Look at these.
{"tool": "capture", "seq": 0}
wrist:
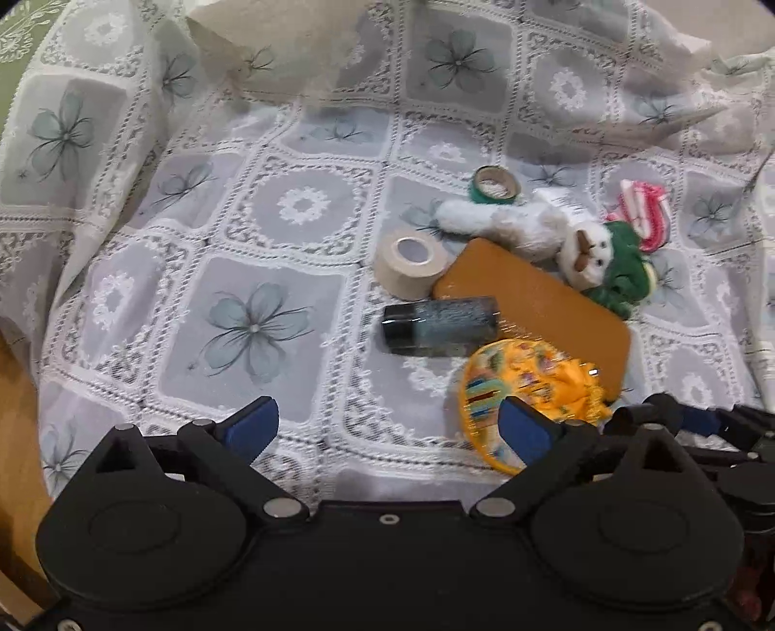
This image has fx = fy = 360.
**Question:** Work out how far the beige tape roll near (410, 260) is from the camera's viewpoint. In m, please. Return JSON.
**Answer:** {"answer_m": 0.240}

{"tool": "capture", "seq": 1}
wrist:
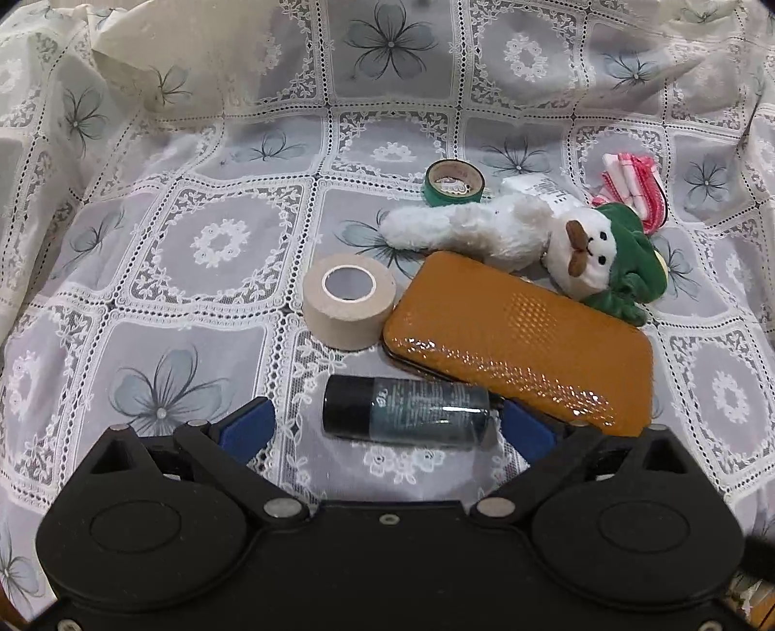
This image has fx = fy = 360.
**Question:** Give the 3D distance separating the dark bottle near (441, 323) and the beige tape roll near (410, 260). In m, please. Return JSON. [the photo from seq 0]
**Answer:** {"answer_m": 0.058}

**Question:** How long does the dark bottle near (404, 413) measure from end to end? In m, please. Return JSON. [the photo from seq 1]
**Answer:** {"answer_m": 0.067}

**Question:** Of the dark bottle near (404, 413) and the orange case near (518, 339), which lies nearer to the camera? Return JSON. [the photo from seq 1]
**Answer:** {"answer": "dark bottle"}

